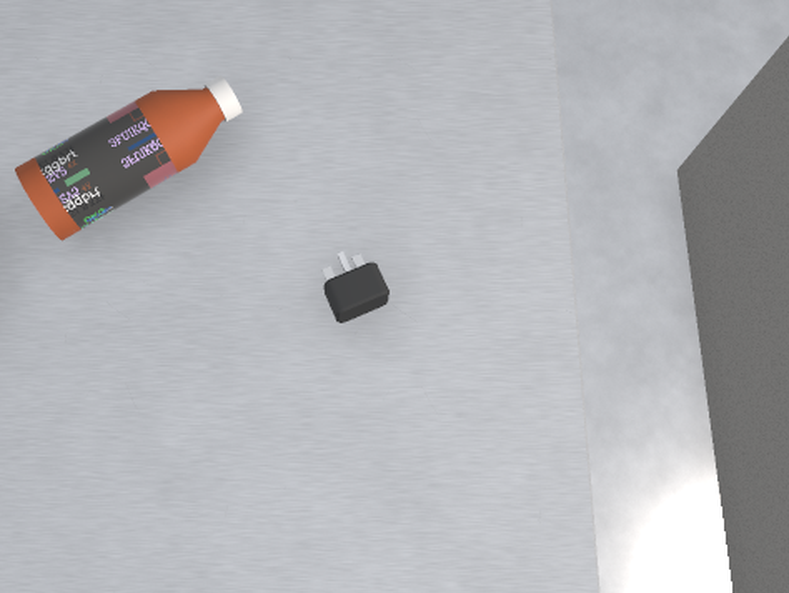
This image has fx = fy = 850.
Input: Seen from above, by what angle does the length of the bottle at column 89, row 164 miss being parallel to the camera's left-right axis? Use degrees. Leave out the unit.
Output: 34
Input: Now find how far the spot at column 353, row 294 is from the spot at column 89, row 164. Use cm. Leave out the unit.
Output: 19.2
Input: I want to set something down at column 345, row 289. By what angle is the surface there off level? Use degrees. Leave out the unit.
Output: 0
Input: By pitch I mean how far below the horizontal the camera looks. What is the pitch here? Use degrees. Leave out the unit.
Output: 74
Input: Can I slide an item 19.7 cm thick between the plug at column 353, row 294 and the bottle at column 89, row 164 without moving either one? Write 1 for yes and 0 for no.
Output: 0
